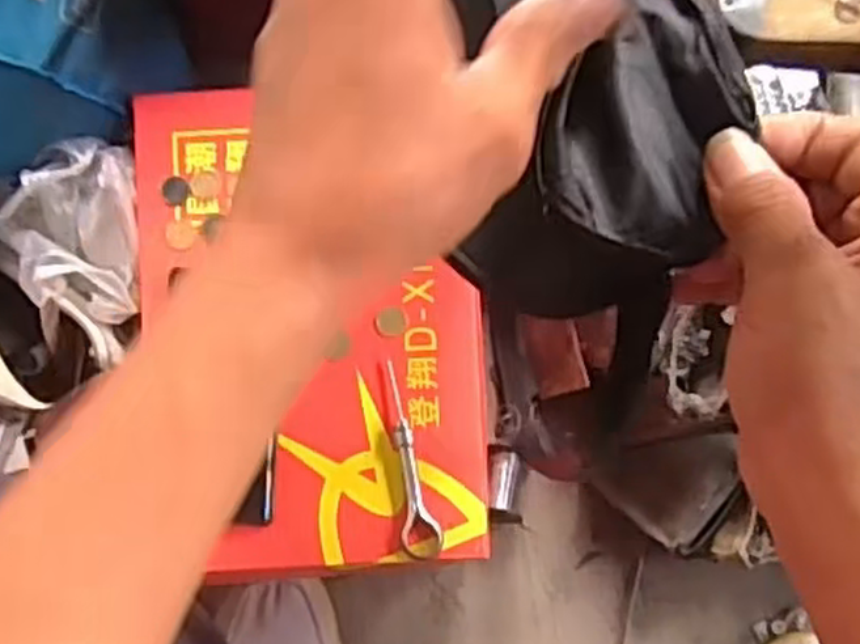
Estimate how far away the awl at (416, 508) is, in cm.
62.9
